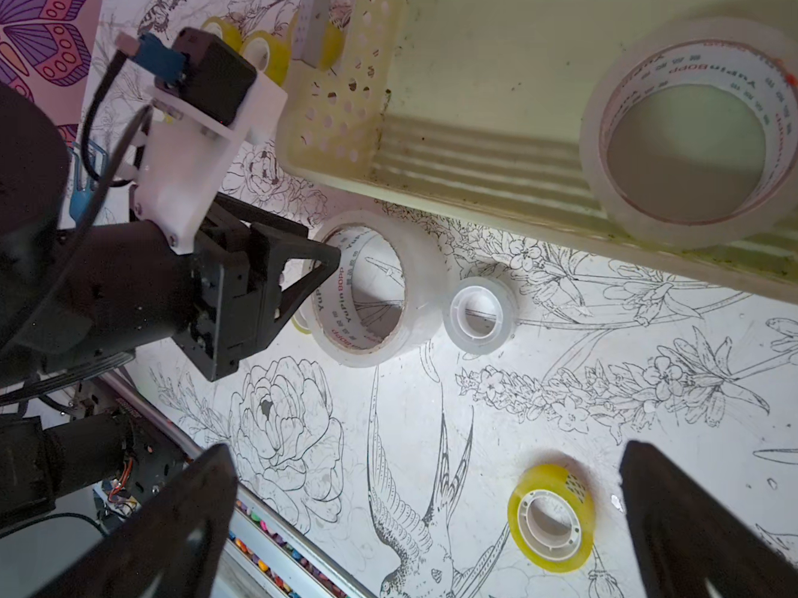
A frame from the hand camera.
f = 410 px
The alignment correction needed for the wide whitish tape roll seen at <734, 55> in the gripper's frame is 140 millimeters to the right and 75 millimeters up.
